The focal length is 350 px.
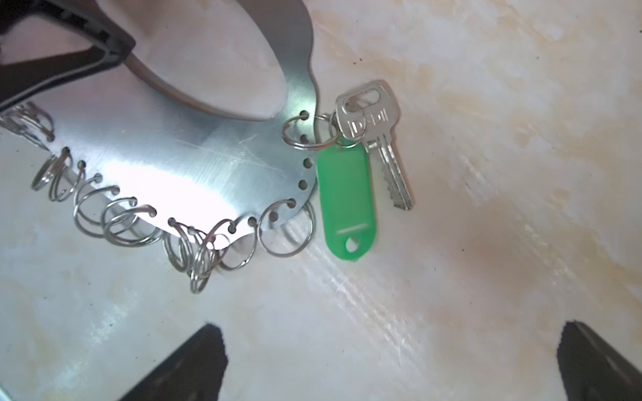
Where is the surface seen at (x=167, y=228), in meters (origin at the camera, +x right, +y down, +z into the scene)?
(-0.069, 0.010, 0.186)

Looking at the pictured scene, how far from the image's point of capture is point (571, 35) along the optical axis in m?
0.12

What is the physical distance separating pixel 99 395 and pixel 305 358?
10.7 cm

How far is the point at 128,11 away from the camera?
6.79 inches

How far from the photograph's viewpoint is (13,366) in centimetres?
22.5

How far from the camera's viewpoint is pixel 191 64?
168 mm

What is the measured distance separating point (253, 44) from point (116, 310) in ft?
0.45

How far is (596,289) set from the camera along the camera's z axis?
0.13m

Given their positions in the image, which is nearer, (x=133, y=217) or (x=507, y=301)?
(x=507, y=301)

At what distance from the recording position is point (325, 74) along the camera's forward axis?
0.15 meters

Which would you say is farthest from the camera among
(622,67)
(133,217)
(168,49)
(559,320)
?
(133,217)

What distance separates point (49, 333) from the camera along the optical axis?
0.708 ft

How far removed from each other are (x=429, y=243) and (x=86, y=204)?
6.46 inches

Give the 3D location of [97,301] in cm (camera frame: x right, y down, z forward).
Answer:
(-10.4, 4.3, 20.5)

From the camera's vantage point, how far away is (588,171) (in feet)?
0.41

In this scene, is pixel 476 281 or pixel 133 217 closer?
pixel 476 281

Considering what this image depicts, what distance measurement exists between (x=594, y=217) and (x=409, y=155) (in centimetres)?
7.9

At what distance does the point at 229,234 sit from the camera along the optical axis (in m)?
0.18

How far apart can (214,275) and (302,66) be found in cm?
9.9

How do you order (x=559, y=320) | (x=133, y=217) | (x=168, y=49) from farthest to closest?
(x=133, y=217) → (x=168, y=49) → (x=559, y=320)

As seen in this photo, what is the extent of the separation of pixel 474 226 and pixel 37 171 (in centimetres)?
20.9

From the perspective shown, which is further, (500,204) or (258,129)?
(258,129)

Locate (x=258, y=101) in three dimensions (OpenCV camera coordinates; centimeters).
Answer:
(-2.7, -4.2, 16.2)
